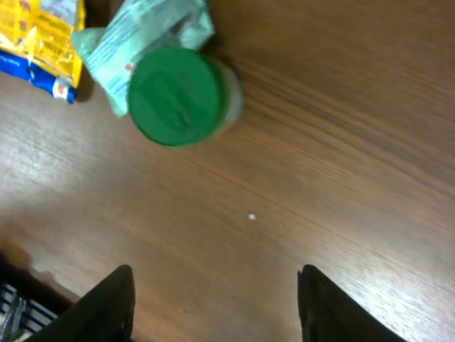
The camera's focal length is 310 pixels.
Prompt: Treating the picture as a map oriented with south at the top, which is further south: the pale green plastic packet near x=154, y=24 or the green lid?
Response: the pale green plastic packet

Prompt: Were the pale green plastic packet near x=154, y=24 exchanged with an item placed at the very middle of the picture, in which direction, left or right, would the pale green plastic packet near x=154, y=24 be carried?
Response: right

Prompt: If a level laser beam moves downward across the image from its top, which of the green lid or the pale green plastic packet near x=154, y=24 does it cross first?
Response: the pale green plastic packet

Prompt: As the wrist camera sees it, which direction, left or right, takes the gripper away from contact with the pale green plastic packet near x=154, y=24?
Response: right

